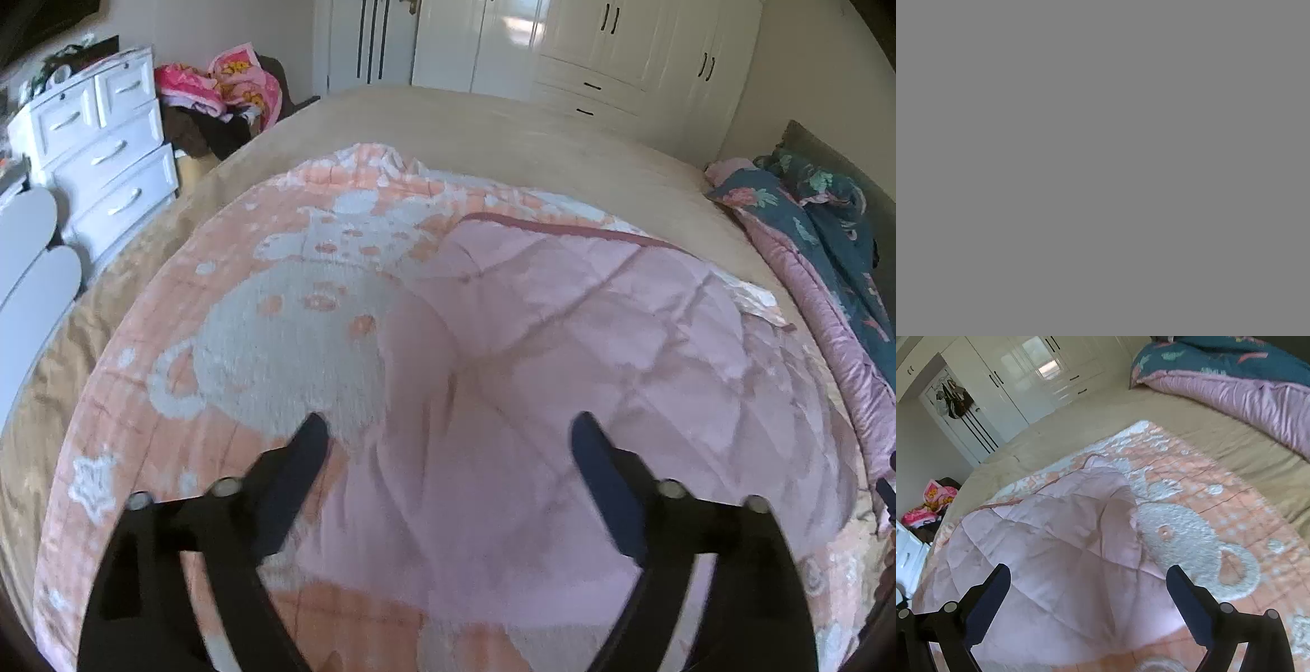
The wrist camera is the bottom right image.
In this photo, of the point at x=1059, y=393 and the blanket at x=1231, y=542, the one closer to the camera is the blanket at x=1231, y=542.
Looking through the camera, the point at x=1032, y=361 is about 171.0 centimeters away.
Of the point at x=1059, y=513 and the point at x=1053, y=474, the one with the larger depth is the point at x=1053, y=474.
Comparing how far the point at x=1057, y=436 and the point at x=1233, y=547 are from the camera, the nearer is the point at x=1233, y=547.
